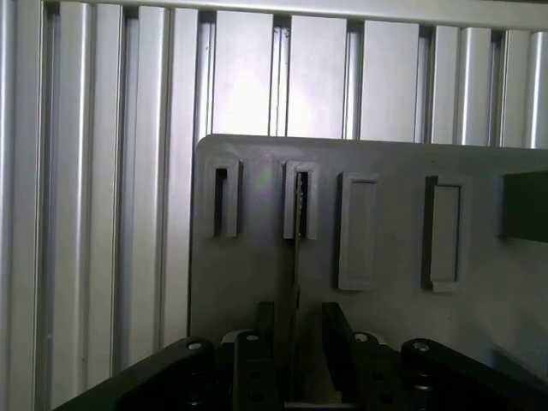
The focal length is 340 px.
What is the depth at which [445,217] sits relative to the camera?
6.64 inches

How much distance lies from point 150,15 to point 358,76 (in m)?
0.115

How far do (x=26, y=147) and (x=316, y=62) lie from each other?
159mm

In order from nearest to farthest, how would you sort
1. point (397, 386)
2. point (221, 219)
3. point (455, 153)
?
1. point (397, 386)
2. point (221, 219)
3. point (455, 153)

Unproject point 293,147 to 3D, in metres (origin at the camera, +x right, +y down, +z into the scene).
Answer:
(0.010, -0.031, 0.172)

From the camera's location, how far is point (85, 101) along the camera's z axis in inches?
6.90

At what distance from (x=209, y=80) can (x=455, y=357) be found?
16.5 cm

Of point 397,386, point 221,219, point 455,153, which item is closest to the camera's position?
point 397,386

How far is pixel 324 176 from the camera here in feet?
0.565

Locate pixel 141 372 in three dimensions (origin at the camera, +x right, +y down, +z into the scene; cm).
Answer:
(-3.4, 4.2, 8.5)

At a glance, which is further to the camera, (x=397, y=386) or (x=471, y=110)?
(x=471, y=110)

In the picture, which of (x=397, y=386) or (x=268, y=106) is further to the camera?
(x=268, y=106)

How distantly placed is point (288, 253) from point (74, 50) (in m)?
0.154

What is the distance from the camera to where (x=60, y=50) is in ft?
0.573

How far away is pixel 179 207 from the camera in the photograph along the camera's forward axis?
0.178 metres

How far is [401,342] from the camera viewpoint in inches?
6.94

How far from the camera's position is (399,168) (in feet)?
0.571

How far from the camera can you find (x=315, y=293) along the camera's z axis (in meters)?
0.174

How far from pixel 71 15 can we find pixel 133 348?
7.00 inches

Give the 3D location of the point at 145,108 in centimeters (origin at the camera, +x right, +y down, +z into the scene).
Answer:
(-6.7, -5.3, 17.7)

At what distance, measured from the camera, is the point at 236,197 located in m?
0.150

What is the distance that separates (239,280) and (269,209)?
0.039m

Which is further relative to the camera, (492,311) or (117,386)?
(492,311)
